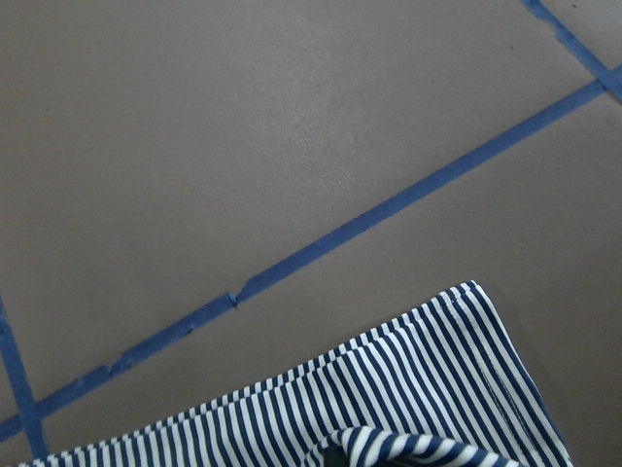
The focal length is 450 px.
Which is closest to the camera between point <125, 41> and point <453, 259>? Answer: Point <453, 259>.
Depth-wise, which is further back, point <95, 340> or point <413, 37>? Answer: Point <413, 37>.
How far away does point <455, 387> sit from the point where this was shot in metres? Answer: Around 0.227 meters.
